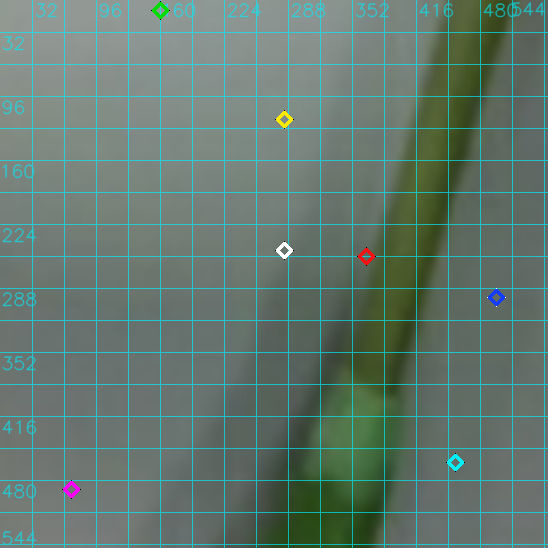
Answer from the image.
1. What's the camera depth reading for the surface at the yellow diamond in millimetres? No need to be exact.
86 mm
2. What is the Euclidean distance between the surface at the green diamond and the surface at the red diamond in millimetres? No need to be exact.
26 mm
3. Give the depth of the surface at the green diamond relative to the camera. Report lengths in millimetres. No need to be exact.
85 mm
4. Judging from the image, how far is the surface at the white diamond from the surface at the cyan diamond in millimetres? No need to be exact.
26 mm
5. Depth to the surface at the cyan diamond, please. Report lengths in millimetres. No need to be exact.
95 mm
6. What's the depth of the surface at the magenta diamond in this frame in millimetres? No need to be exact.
97 mm
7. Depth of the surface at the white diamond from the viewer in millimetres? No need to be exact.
89 mm
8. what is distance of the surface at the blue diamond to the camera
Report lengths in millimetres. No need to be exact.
91 mm
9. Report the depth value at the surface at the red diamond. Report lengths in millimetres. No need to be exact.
89 mm
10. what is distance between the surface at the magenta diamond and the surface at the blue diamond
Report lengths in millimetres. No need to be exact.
43 mm
